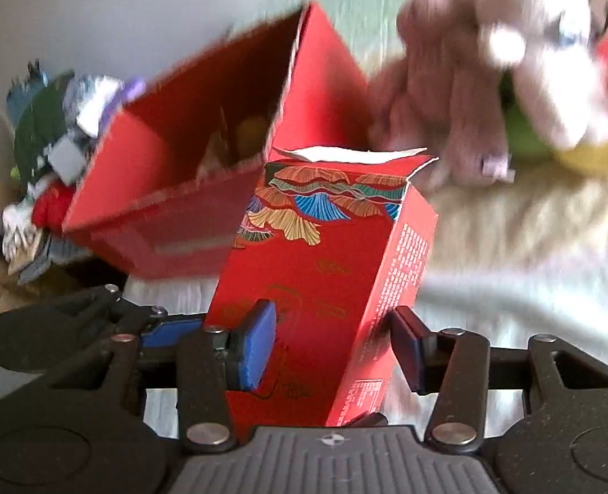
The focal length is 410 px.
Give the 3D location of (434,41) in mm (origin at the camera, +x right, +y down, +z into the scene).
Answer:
(88, -139, 250)

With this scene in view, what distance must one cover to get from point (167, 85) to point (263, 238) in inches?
14.35

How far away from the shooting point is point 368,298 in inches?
5.08

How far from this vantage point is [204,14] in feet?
2.521

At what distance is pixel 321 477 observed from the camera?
51 millimetres

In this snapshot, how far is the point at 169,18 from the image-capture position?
2.558 feet

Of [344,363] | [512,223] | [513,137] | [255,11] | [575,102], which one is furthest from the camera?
[255,11]

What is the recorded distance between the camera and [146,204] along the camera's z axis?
30.0cm

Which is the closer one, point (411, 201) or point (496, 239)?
point (411, 201)

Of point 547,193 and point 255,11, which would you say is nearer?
point 547,193

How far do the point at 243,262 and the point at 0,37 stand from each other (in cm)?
121.4

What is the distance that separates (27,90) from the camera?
36.94 inches

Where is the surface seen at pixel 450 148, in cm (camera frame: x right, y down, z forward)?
(9.2, -6.1, 24.6)

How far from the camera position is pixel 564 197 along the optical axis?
252 mm

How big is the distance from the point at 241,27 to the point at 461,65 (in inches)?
24.72

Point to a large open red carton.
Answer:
[178,182]

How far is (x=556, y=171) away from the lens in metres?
0.264

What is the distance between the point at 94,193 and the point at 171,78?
0.156 meters

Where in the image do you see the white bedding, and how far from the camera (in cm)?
(560, 249), 24.0 cm
